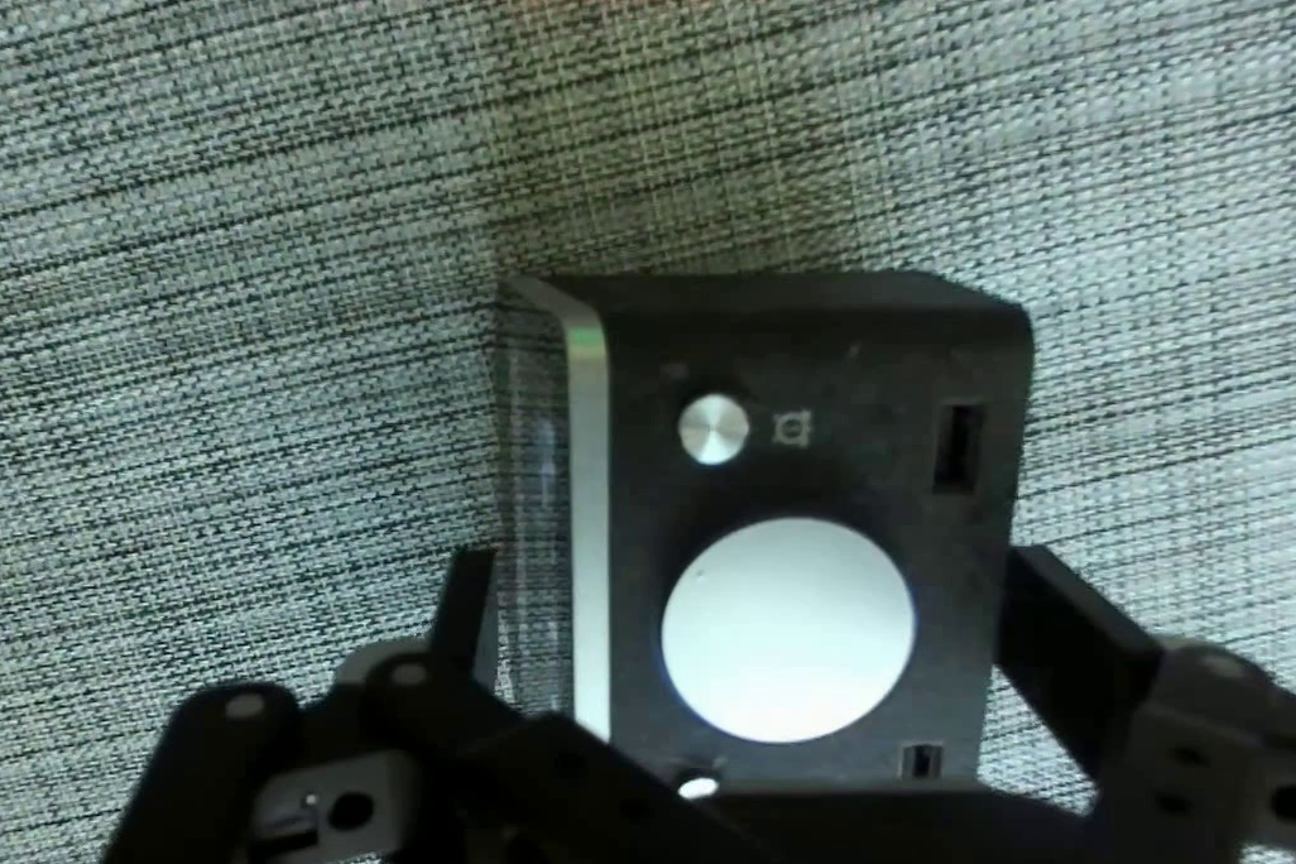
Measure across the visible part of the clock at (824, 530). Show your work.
Physical size ≈ 6.8 cm
Opposite edges: (571, 533), (1009, 528)
Size in the image = sqrt((1009 - 571)^2 + (533 - 528)^2) = 438 px
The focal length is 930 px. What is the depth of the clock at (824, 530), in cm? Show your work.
Depth = focal length * physical size / size in the image = 930 * 6.8 / 438 = 14.4 cm
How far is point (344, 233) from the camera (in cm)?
19.2
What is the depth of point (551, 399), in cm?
15.0
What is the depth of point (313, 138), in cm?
18.5
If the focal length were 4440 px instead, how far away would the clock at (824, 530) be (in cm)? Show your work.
Depth = focal length * physical size / size in the image = 4440 * 6.8 / 438 = 68.9 cm
